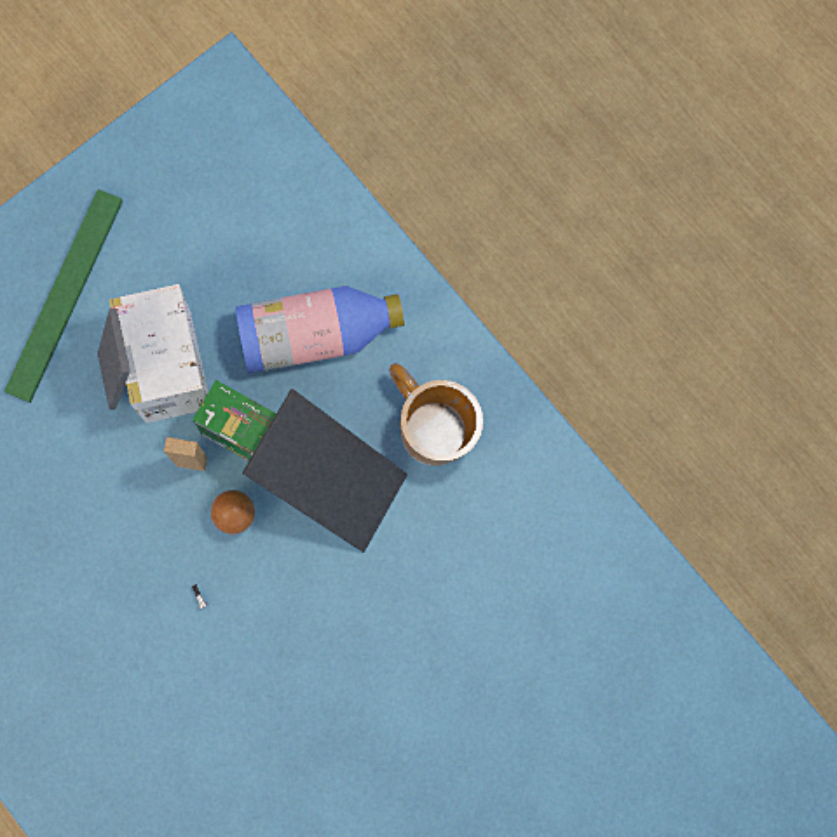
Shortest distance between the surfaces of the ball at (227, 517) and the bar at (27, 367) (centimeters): 19.6
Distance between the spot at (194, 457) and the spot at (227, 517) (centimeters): 7.3
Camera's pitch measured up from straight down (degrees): 11
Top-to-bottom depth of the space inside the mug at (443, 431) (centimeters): 6.6
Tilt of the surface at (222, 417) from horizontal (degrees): 0
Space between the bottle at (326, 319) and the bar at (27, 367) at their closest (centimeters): 14.6
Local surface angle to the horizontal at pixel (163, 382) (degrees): 0
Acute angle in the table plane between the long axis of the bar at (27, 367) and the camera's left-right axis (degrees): 68
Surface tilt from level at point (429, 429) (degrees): 0
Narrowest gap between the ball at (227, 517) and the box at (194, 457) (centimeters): 2.8
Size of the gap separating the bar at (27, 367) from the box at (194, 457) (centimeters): 14.6
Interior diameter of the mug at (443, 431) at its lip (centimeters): 6.1
